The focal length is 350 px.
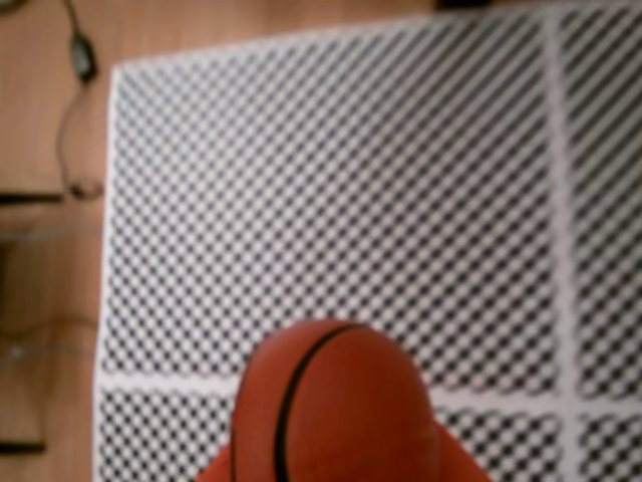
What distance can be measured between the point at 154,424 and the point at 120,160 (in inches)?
7.31

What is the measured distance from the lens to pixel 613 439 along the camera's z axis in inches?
7.15

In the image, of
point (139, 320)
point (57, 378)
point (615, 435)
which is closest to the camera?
point (615, 435)

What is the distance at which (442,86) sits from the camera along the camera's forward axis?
0.207 metres

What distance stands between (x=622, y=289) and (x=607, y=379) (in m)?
0.049

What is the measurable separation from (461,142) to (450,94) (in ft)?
0.095

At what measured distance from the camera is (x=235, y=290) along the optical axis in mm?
230

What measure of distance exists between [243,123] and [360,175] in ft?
0.289

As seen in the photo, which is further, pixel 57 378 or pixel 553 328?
pixel 57 378

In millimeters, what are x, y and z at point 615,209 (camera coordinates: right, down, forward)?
(159, -20, 186)

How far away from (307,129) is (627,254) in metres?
0.195

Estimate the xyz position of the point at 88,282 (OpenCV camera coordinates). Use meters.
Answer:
(-0.412, 0.066, 0.625)

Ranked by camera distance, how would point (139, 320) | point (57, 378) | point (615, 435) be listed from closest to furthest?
point (615, 435) < point (139, 320) < point (57, 378)

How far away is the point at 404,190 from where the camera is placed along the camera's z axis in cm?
21.1

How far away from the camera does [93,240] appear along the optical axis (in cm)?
63.0

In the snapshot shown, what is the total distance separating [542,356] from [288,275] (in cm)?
15.2

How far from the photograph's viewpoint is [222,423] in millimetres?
225

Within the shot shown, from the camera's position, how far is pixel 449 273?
0.204m

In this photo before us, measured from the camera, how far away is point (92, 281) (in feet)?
2.047

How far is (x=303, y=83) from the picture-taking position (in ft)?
0.745

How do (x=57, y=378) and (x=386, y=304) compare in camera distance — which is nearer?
(x=386, y=304)

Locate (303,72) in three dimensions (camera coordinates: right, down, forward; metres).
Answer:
(-0.010, -0.113, 0.227)

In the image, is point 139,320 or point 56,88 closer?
point 139,320
